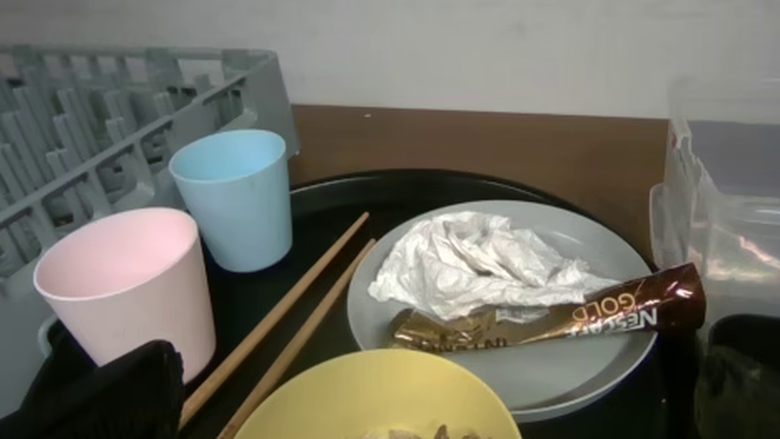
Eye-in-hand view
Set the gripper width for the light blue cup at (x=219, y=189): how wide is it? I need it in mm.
Approximately 65 millimeters.

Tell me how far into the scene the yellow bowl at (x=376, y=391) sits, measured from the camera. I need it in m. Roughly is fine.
Approximately 0.26 meters.

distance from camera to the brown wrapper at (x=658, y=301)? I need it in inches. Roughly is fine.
Approximately 11 inches.

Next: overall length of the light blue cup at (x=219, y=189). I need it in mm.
Approximately 99 millimeters.

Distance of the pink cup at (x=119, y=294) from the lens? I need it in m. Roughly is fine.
Approximately 0.24 meters.

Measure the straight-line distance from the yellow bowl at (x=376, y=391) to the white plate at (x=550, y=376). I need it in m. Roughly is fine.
Approximately 0.10 meters.

